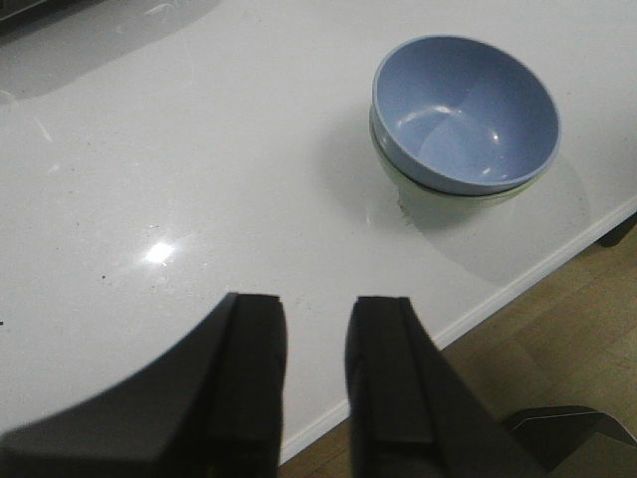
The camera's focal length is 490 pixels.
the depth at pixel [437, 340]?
about 34 centimeters
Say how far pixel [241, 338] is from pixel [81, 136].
about 41 centimeters
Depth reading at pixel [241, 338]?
about 10 centimeters
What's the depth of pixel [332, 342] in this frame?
about 34 centimeters
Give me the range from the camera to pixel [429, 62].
about 38 centimeters
